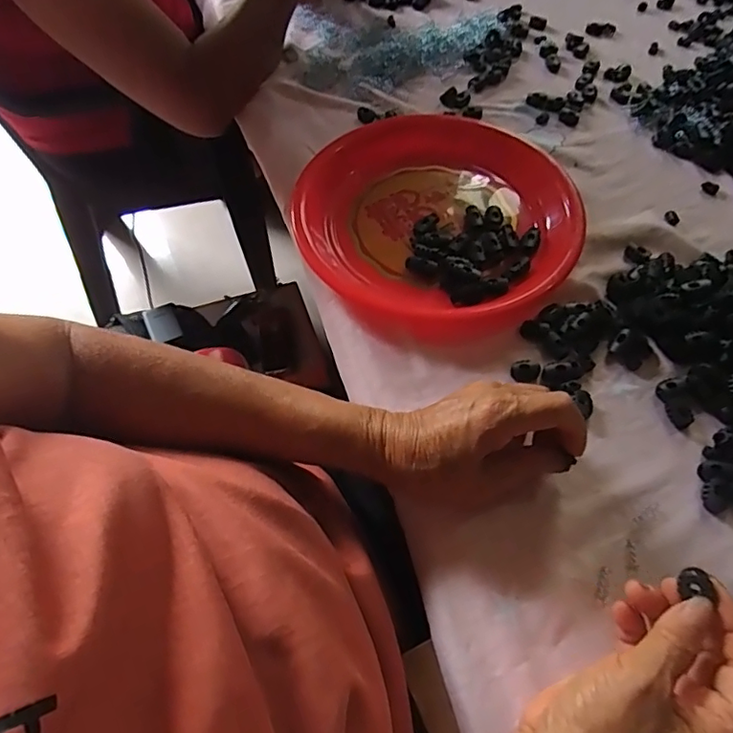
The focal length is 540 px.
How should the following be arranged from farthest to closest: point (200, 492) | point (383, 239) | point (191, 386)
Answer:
1. point (383, 239)
2. point (191, 386)
3. point (200, 492)

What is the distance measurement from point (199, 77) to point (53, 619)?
0.612 metres

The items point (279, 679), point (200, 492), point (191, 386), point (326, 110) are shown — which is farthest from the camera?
point (326, 110)

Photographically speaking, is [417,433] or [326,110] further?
[326,110]

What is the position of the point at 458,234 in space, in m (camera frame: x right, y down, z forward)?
(0.084, -0.119, 0.492)

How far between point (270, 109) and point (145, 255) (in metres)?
0.745

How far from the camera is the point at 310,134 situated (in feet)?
1.928

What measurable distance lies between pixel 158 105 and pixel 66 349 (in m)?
0.433

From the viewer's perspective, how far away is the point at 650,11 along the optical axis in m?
0.705

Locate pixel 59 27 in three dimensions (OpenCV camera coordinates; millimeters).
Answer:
(-322, -356, 568)

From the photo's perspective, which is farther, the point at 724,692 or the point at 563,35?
the point at 563,35

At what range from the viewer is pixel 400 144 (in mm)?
545

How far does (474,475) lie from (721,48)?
0.642m

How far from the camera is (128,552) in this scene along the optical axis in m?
0.222

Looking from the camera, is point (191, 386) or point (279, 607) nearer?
point (279, 607)

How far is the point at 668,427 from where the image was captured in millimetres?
405

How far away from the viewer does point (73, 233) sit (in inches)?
33.85

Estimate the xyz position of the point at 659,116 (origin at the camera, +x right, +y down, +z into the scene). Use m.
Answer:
(0.314, -0.268, 0.581)

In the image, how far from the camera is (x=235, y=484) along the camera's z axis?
1.012 feet

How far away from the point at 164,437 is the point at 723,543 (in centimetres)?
37.3

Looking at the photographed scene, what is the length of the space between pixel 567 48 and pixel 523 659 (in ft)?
2.206

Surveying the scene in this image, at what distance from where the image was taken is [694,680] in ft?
0.927

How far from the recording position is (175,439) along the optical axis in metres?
0.349
